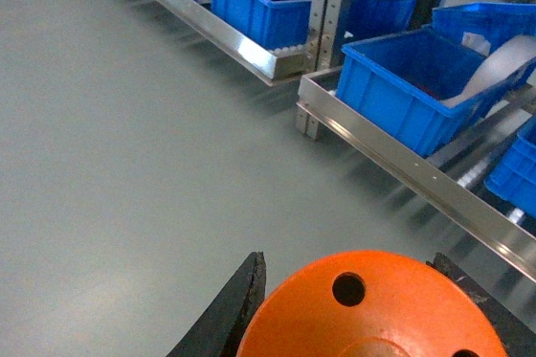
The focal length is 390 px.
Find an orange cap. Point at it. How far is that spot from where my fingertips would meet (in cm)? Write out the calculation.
Where the fingertips would meet: pixel (341, 268), depth: about 10.1 cm
Orange cap: pixel (373, 331), depth: about 6.4 cm
Forward = object depth - fingertip depth = 6.4 - 10.1 = -3.7 cm
Right of the fingertips: about 0.2 cm
Down from the fingertips: about 0.2 cm
Distance = sqrt(forward^2 + right^2 + down^2) = sqrt((-3.7)^2 + 0.2^2 + 0.2^2) = 3.7 cm
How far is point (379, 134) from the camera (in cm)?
107.0
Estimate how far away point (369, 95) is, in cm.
106.0
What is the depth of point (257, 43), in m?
1.322
